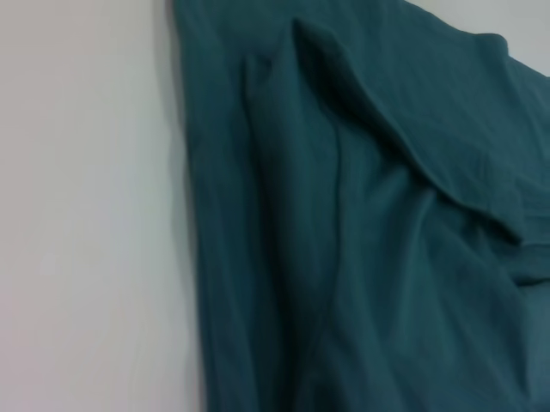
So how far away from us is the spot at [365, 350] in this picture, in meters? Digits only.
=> 0.228
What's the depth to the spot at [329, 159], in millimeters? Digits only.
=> 291
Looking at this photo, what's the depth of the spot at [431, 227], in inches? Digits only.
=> 12.3
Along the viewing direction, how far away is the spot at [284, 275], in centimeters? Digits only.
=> 23.2
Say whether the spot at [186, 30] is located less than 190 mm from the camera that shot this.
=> No.
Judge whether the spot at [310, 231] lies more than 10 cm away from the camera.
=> Yes.
